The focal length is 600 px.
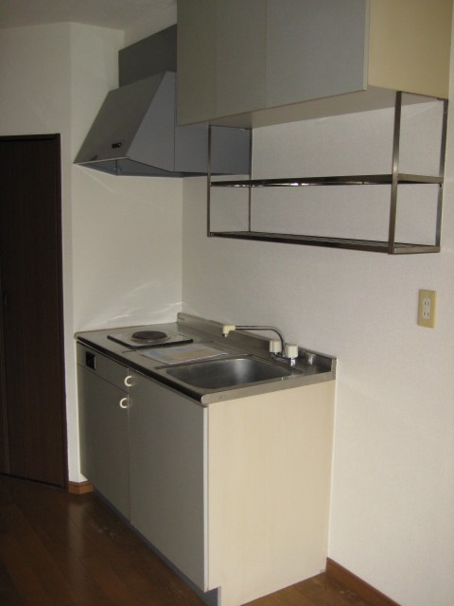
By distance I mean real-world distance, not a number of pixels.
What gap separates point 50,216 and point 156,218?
593 millimetres

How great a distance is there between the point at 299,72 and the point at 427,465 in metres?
1.44

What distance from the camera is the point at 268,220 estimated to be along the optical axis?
2.84 meters

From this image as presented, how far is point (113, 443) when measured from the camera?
2.96m

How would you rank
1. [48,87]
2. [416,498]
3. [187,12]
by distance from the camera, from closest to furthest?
[416,498] < [187,12] < [48,87]

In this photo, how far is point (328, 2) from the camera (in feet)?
6.22

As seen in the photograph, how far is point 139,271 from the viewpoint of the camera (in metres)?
3.51

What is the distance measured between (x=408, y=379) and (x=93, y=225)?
75.7 inches

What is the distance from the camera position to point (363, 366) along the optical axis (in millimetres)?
2379

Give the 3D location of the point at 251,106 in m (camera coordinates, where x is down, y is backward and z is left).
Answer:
(-0.74, -2.28, -0.09)

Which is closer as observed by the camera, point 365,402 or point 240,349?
point 365,402

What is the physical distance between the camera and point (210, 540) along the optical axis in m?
2.29

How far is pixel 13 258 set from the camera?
11.3 ft

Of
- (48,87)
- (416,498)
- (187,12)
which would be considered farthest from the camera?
(48,87)

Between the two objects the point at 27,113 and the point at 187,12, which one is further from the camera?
the point at 27,113

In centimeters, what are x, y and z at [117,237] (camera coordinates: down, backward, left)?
(-37, -341, 62)

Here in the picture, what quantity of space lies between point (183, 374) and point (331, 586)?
3.59 feet

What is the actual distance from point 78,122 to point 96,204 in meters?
0.44

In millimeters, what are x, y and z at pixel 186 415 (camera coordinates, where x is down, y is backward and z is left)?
(431, -2316, 154)

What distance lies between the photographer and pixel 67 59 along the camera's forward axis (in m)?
3.16

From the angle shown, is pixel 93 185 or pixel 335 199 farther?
pixel 93 185

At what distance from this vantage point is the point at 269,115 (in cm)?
242

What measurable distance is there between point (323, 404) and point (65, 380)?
1.57 m
